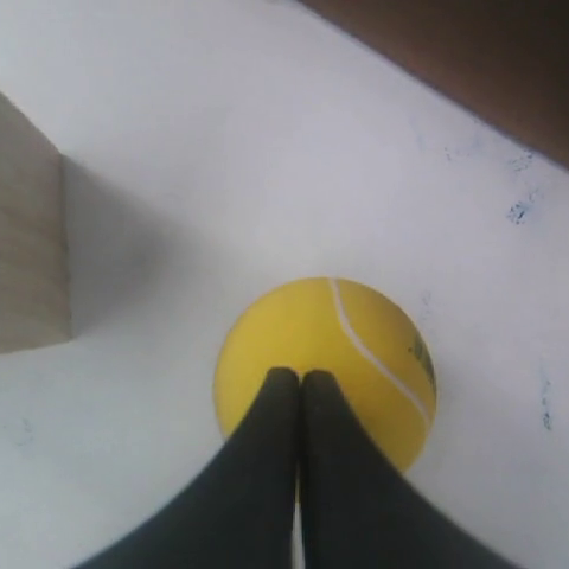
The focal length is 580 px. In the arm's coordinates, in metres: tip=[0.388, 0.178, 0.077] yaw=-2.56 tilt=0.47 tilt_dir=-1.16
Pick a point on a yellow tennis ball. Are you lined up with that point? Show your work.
Yellow tennis ball: at (338, 326)
Going straight down, the gripper lands at: (276, 381)
Offset right in the image ≈ 0.009 m
Offset up in the image ≈ 0.018 m
Image right, in the arm's axes = (cos(yaw), sin(yaw)) = (cos(-2.56), sin(-2.56)) = (-0.836, -0.549)
Image up, in the arm's axes = (-sin(yaw), cos(yaw)) = (0.549, -0.836)
Move = offset right × image right + offset up × image up = 0.009 × (-0.836, -0.549) + 0.018 × (0.549, -0.836) = (0.002, -0.020) m
New position = tip + move = (0.388, 0.178) + (0.002, -0.020) = (0.390, 0.158) m
Distance to move = √(0.002² + (-0.020)²) = 0.02010 m
Lined up (within 0.02 m)? 0.02010 ≥ 0.02, so no
